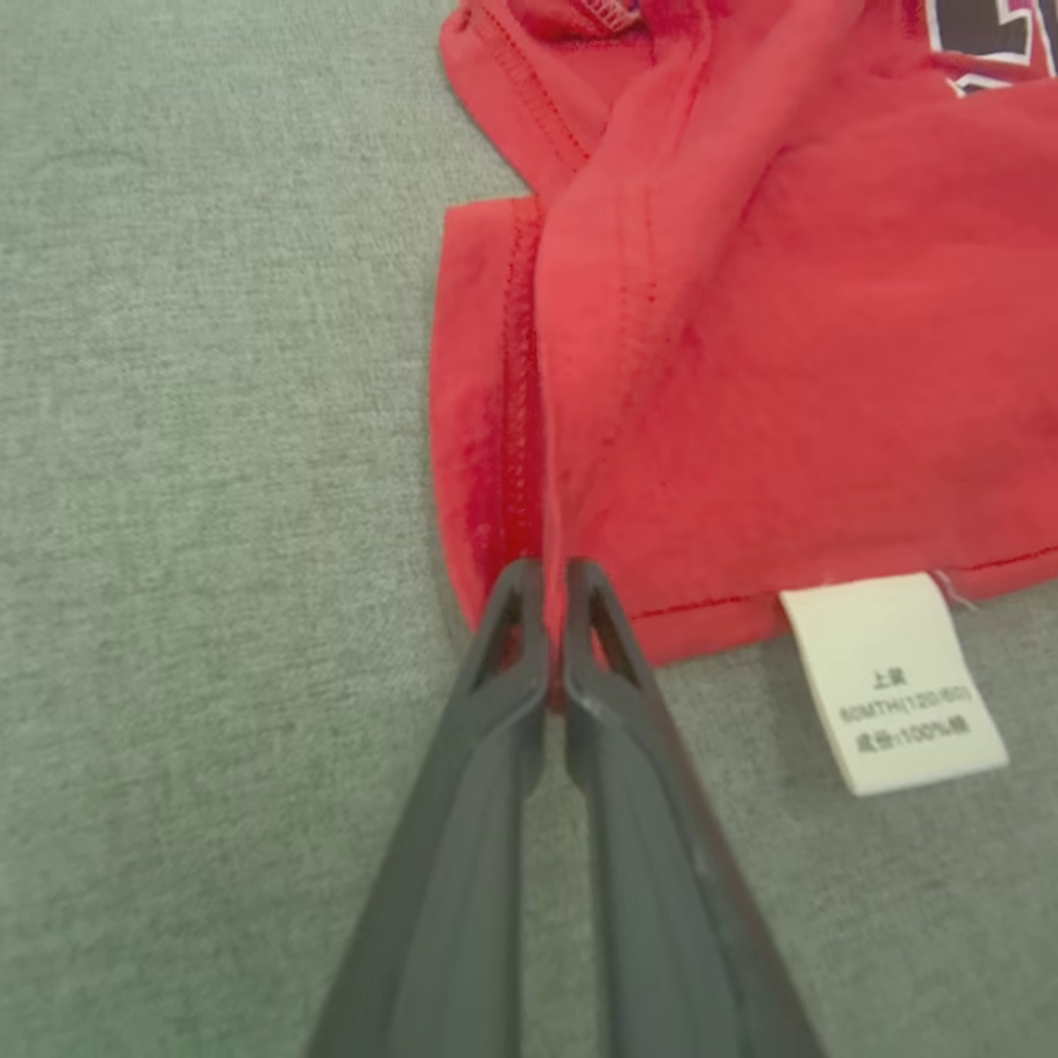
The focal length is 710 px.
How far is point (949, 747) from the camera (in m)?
0.102
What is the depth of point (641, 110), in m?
0.165
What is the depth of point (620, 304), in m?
0.121
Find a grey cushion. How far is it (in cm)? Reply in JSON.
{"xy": [18, 629], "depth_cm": 9.9}
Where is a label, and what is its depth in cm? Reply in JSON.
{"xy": [907, 717], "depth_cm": 10.4}
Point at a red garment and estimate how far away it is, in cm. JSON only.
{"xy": [919, 306], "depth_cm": 14.4}
